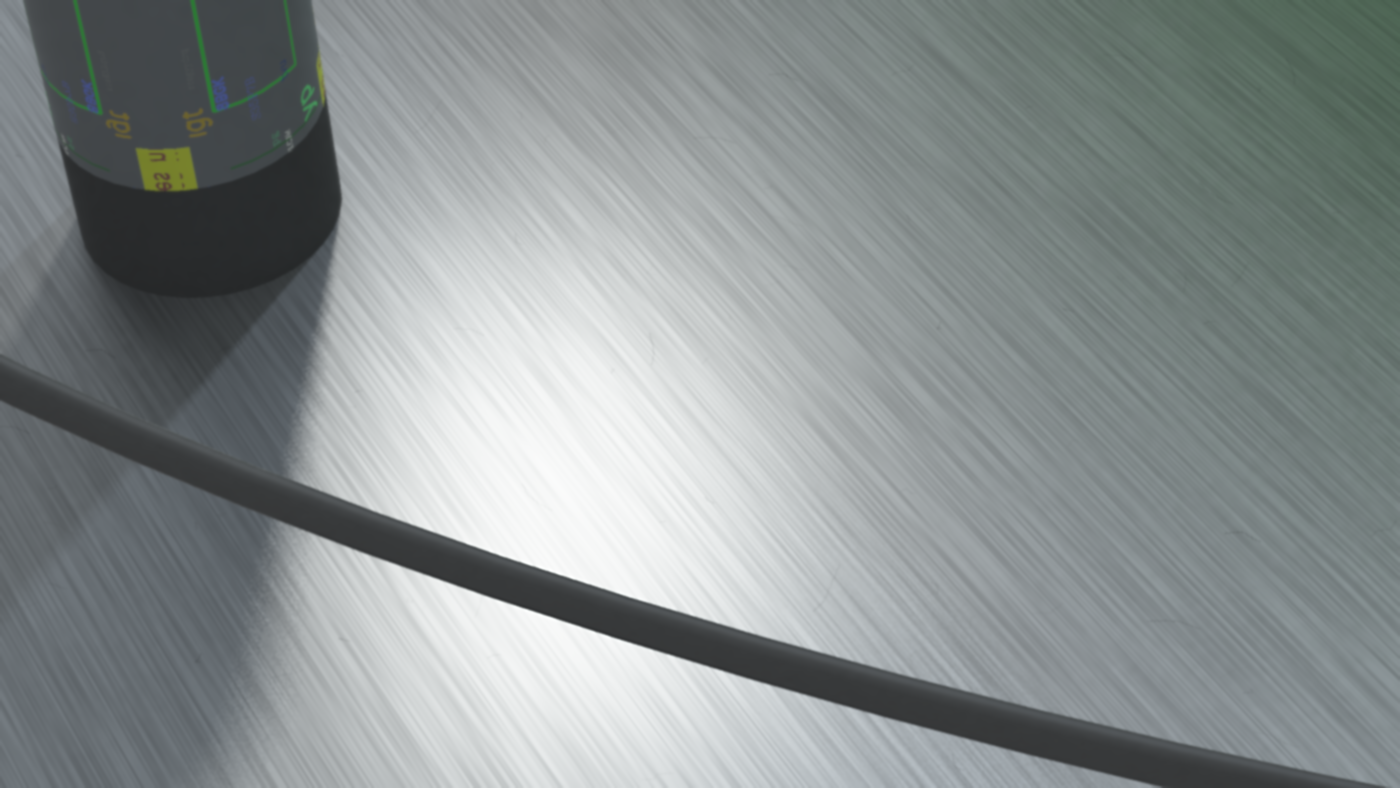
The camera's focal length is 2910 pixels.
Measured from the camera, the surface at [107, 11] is 75 centimetres away.
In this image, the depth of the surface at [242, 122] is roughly 78 centimetres.
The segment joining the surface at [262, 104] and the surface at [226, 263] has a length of 5 centimetres.
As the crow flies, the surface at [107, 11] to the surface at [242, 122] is 5 centimetres.
